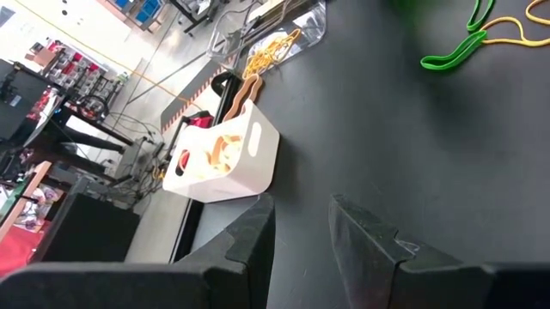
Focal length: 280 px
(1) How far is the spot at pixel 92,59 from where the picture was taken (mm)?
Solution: About 5086 millimetres.
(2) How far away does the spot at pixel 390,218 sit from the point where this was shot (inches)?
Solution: About 11.6 inches.
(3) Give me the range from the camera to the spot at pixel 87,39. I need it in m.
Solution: About 4.898 metres.
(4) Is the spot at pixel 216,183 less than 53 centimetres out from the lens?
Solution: Yep.
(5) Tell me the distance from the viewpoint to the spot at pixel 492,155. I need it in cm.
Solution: About 26.2 centimetres.
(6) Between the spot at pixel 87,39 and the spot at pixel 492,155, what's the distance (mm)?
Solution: About 6225 millimetres.
